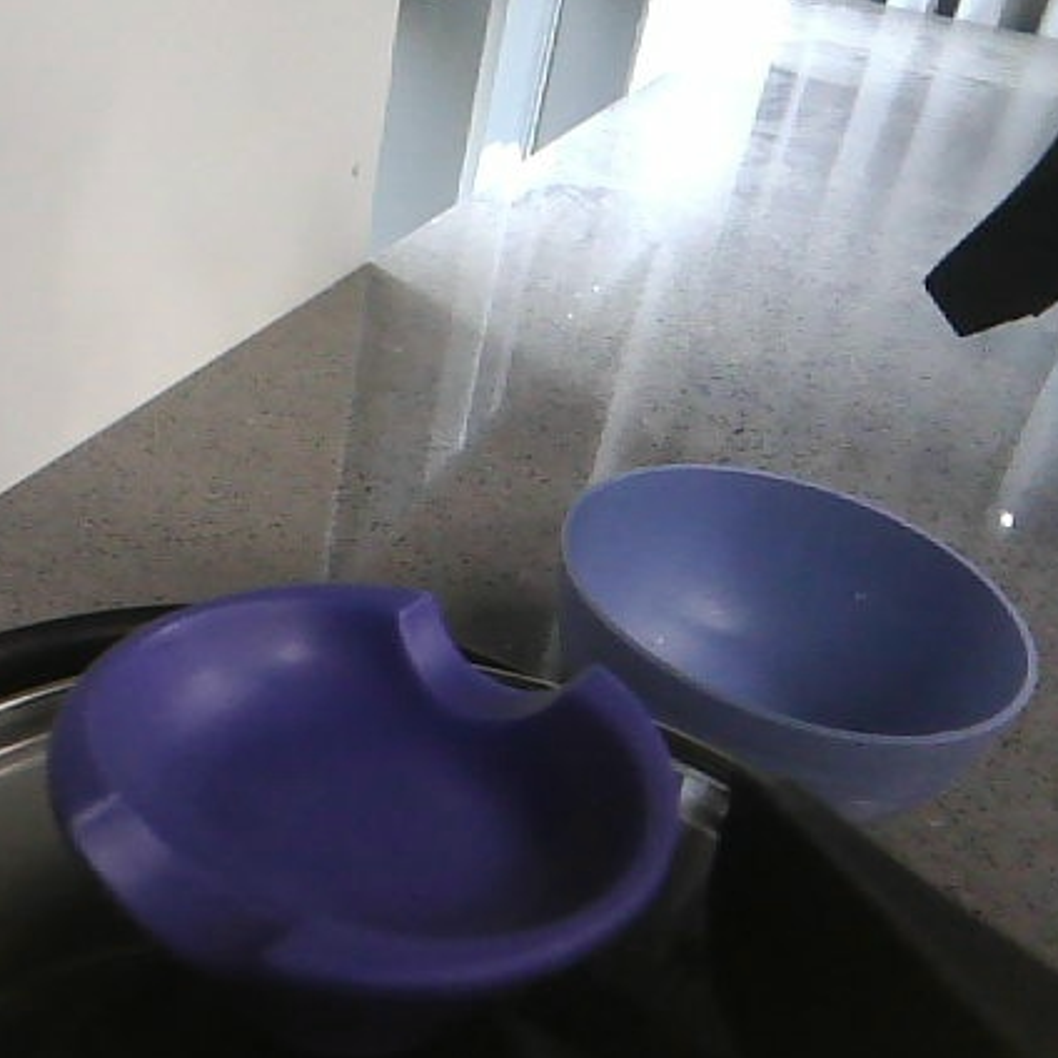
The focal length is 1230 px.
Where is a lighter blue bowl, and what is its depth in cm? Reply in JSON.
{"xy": [787, 625], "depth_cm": 44.9}
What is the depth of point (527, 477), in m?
0.569
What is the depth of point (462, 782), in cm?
13.2
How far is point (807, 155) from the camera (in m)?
1.136
